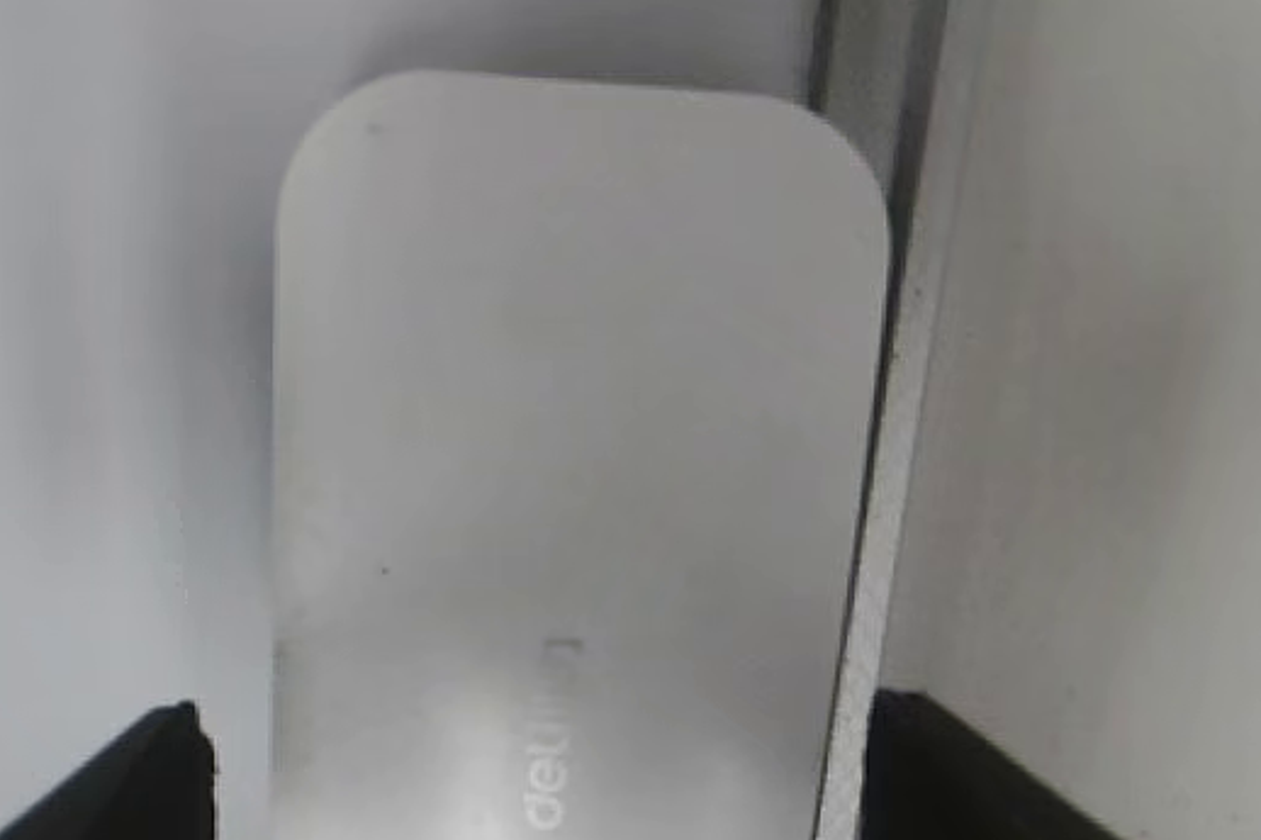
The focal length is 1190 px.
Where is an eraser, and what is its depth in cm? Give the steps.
Position in the image: (575, 480)
Edges: (279, 616), (844, 619)
Size in the image = sqrt((844 - 279)**2 + (619 - 616)**2) = 565 px
True size ~ 6.2 cm
Distance = focal length * true size / size in the image = 1190 * 6.2 / 565 = 13.1 cm
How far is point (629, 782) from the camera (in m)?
0.133
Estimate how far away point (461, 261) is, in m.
0.119
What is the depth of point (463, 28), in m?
0.139
